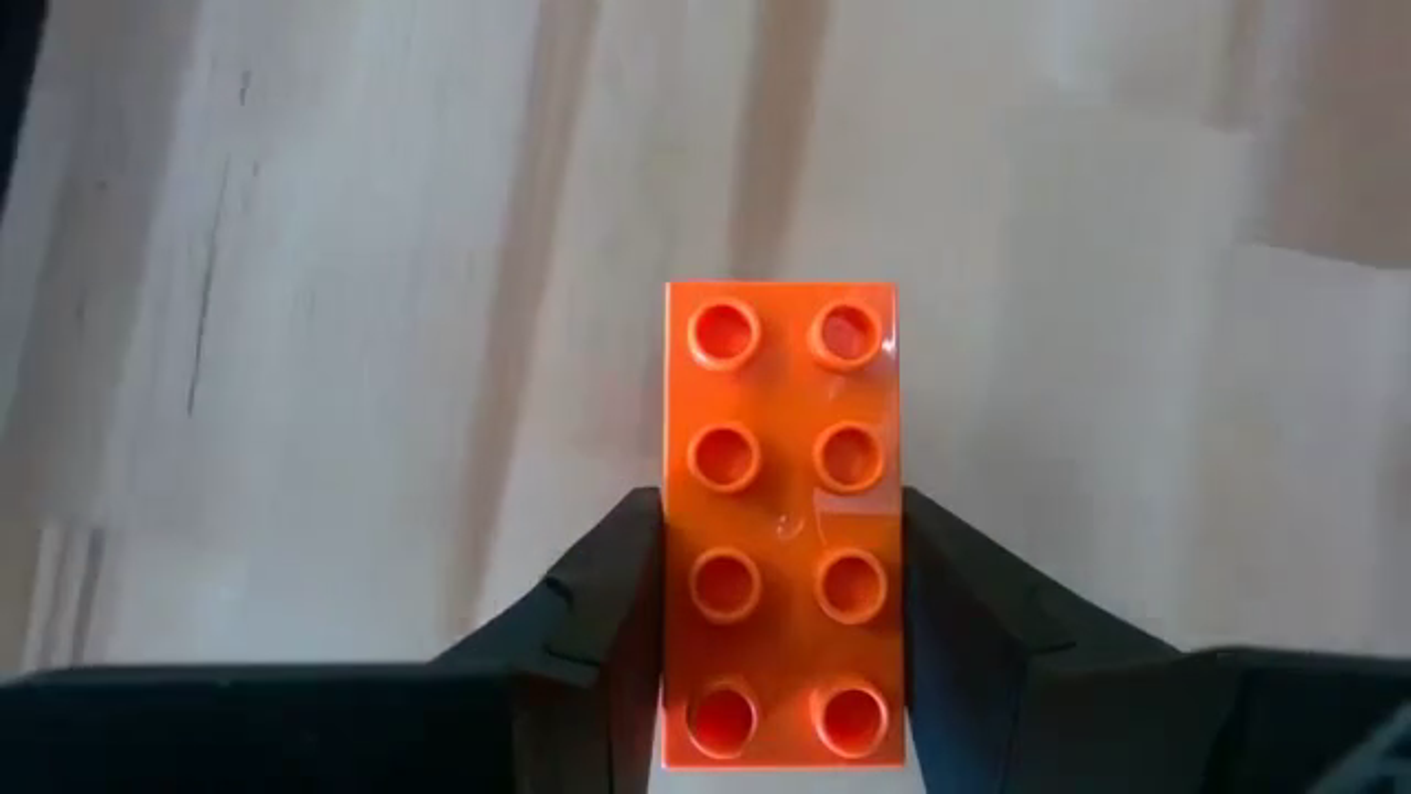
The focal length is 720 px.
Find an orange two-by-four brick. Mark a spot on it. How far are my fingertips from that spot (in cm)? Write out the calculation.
Where the fingertips would meet: pixel (776, 528), depth ≈ 11.0 cm
Orange two-by-four brick: pixel (781, 477), depth ≈ 9.3 cm
Forward = object depth − fingertip depth = 9.3 − 11.0 = -1.7 cm
Right of the fingertips ≈ -0.1 cm
Down from the fingertips ≈ -0.9 cm
Straight-line distance = √(forward² + right² + down²) = √((-1.7)² + (-0.1)² + (-0.9)²) = 1.9 cm
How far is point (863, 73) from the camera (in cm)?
13.8
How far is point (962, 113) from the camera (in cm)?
13.9
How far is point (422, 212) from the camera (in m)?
0.13
